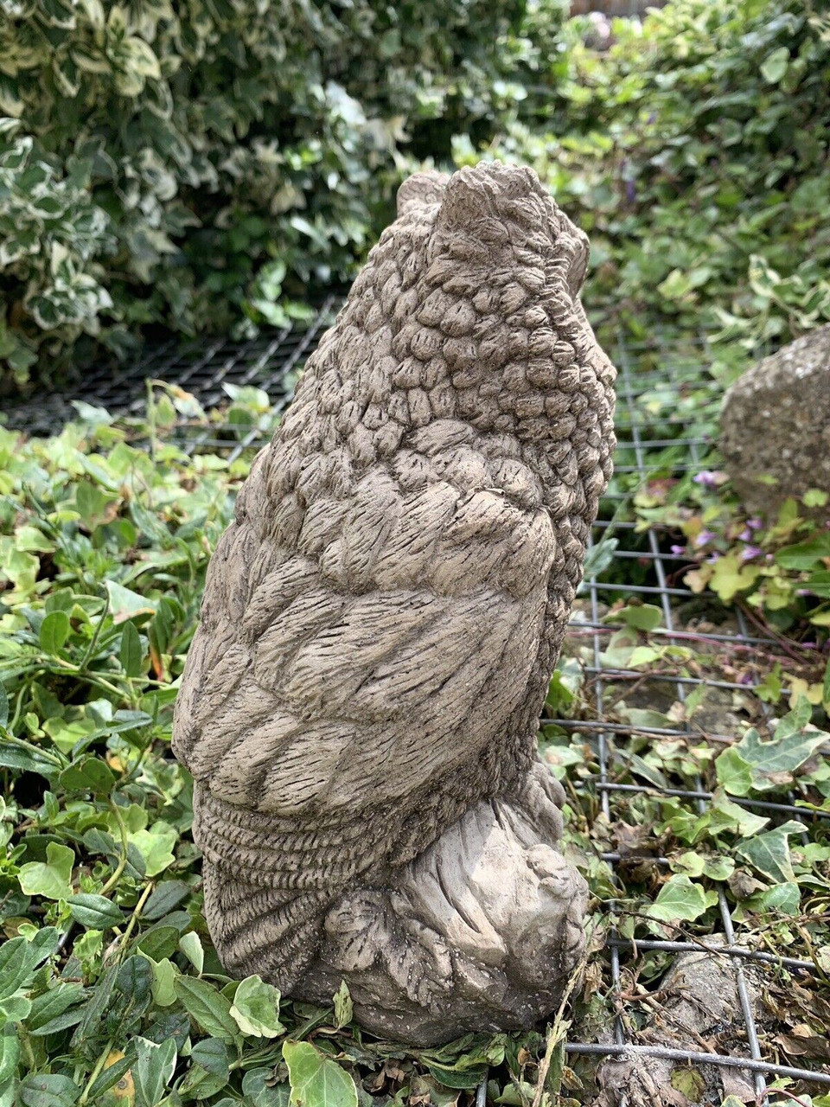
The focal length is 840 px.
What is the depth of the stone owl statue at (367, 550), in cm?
32.1
